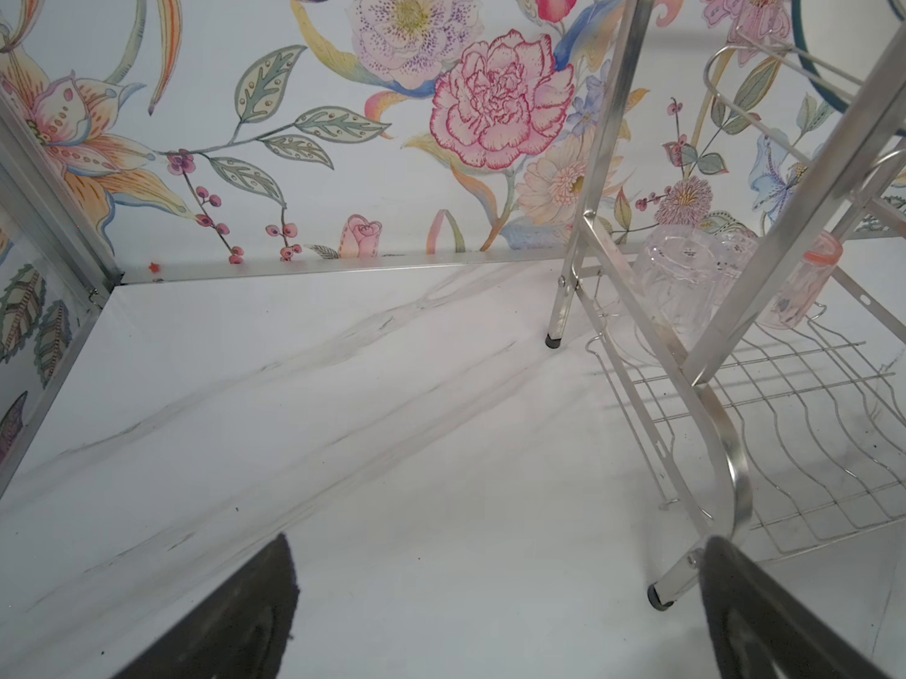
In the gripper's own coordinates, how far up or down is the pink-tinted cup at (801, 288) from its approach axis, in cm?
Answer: down: 6.1 cm
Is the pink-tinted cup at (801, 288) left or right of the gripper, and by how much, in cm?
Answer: right: 29.8 cm
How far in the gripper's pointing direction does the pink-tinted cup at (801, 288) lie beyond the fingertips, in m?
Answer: 0.309 m
